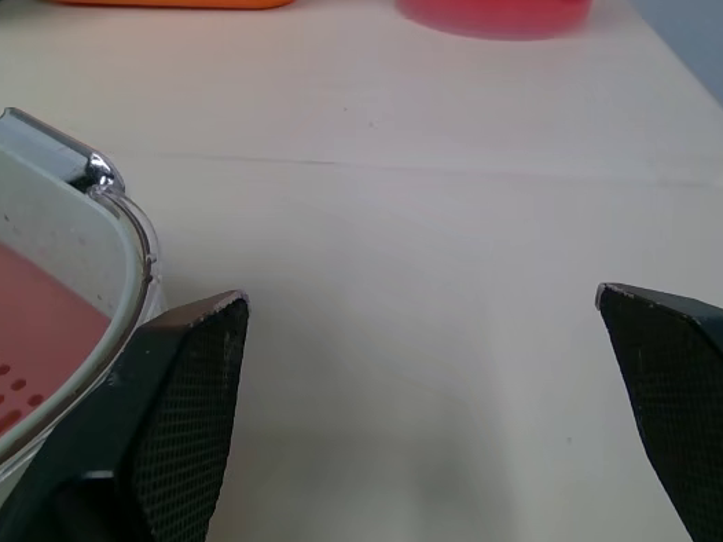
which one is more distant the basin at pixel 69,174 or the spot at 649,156 The spot at 649,156.
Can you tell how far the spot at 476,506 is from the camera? 13.2 centimetres.
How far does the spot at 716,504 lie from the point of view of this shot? 6.7 centimetres.
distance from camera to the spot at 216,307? 8.7 centimetres.
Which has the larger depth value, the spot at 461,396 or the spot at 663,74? The spot at 663,74.
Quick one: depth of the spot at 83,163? 12.4 centimetres.
